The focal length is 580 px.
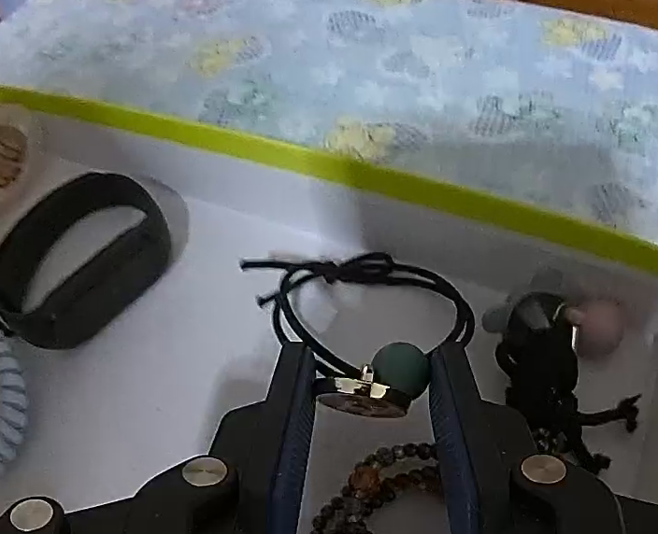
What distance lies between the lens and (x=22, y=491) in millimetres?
137

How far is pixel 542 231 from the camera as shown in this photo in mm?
134

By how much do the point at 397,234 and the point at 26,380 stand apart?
12.1cm

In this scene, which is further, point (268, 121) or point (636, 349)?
point (268, 121)

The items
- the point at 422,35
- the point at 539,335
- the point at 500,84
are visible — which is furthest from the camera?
the point at 422,35

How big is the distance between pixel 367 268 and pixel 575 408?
0.07 m

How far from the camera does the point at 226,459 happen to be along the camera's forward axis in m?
0.08

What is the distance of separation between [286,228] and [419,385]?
3.04 inches

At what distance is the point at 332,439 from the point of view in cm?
13.8

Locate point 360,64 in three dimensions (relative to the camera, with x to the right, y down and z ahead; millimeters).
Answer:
(12, -83, 227)

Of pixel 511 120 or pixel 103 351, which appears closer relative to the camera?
pixel 103 351

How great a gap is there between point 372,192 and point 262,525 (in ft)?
0.33

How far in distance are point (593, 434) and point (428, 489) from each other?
0.138ft

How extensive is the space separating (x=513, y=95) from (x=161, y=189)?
136 millimetres

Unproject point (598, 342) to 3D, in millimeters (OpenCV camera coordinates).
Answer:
(67, 20, 132)

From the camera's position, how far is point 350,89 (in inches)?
8.62

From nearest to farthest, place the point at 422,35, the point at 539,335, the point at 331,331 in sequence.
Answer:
1. the point at 539,335
2. the point at 331,331
3. the point at 422,35

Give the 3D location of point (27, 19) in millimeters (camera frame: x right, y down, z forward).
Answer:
(-202, -158, 317)

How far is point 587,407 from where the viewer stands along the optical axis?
12.9 centimetres

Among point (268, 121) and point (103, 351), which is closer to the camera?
point (103, 351)

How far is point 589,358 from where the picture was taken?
13.6 cm

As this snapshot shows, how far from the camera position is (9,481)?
0.456 feet

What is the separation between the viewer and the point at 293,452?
3.40 inches
